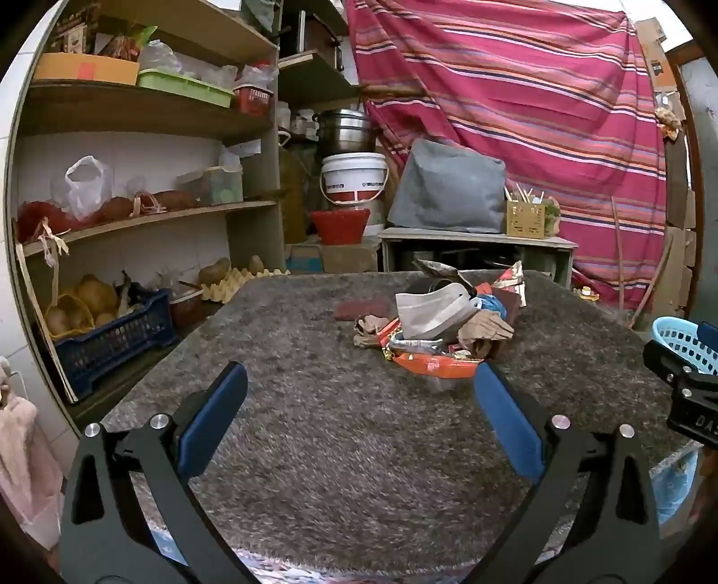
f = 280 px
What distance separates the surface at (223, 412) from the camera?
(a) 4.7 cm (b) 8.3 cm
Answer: b
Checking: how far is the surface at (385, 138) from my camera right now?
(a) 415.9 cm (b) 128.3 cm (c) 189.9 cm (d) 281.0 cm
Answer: b
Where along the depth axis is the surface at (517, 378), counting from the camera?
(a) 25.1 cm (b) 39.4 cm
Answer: a
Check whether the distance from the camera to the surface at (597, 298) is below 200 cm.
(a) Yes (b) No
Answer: a
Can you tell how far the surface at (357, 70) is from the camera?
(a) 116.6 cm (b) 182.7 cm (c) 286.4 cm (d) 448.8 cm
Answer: a
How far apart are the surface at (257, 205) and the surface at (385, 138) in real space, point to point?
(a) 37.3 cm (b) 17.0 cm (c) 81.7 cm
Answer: c
